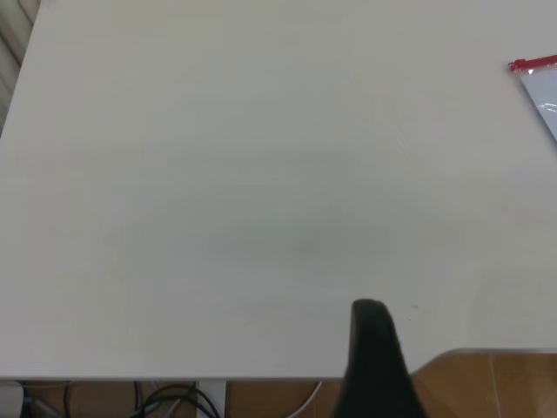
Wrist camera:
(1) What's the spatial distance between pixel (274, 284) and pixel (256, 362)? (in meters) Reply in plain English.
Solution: Around 0.069m, point to point.
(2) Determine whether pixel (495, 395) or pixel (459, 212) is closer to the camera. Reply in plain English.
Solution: Pixel (459, 212) is nearer the lens.
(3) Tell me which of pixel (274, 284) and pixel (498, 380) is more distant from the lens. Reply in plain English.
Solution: Pixel (498, 380) is the farther one.
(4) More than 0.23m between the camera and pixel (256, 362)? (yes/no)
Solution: yes
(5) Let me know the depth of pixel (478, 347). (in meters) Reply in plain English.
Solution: 0.451m, roughly.
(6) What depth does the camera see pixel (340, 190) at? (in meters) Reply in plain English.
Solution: Somewhere near 0.514m.
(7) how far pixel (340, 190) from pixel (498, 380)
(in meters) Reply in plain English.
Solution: 0.808m
